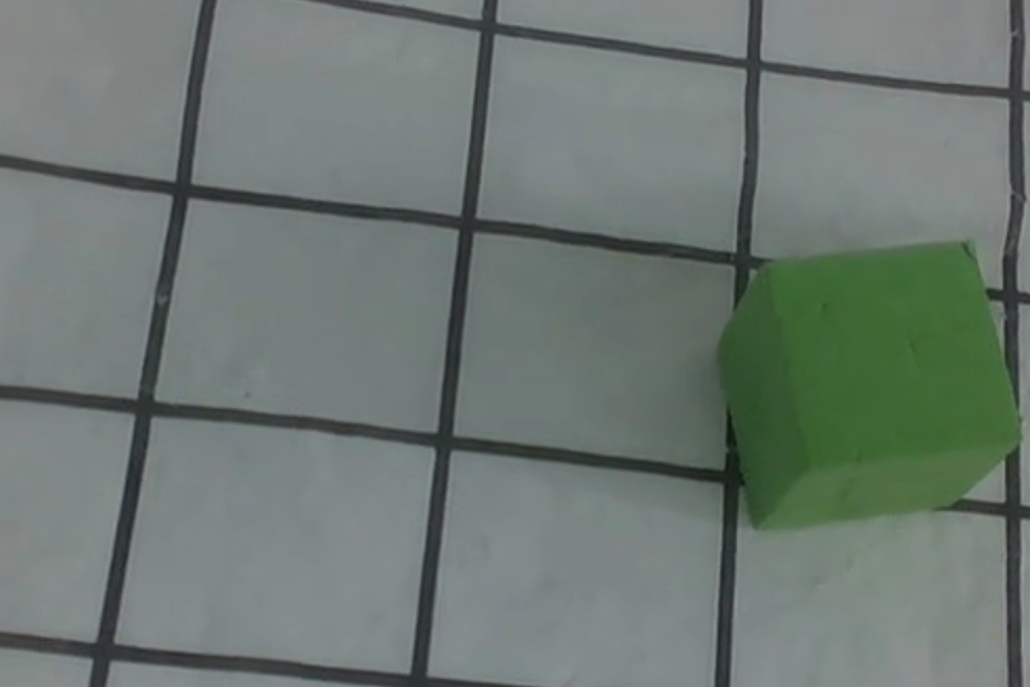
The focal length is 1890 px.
- need width of the green cube located at (x=865, y=384)
In millimetres, please. Digits only.
= 45
- How far back from the lens is the green cube located at (x=865, y=384)? In millimetres, please. Digits only.
= 281
